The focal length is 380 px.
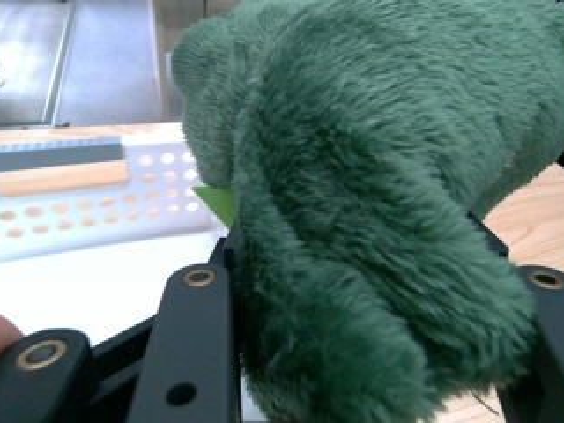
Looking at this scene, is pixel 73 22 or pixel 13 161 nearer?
pixel 13 161

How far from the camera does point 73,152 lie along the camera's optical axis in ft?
0.832

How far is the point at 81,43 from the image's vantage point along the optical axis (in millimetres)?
2214

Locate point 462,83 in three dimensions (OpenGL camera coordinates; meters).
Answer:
(0.034, 0.024, -0.069)

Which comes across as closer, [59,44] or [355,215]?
[355,215]

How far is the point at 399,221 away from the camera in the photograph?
0.200 feet

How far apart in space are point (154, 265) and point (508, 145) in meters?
0.264

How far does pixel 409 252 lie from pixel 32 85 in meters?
2.161

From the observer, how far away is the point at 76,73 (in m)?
1.948

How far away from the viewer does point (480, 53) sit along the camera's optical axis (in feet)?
0.233

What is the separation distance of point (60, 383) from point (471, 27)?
0.302 feet

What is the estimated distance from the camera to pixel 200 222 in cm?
31.7

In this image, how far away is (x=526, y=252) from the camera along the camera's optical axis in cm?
34.7

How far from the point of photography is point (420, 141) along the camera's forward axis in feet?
0.211

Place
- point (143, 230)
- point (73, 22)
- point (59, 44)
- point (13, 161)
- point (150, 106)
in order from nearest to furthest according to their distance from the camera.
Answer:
point (13, 161) < point (143, 230) < point (150, 106) < point (59, 44) < point (73, 22)

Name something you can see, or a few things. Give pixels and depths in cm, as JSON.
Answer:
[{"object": "plush toy", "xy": [376, 219], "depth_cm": 6.3}, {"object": "basket wall", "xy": [67, 203], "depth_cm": 27.1}]

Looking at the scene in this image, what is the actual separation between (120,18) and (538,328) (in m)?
3.044

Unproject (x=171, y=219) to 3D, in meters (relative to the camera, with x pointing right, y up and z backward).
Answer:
(-0.086, -0.006, -0.307)
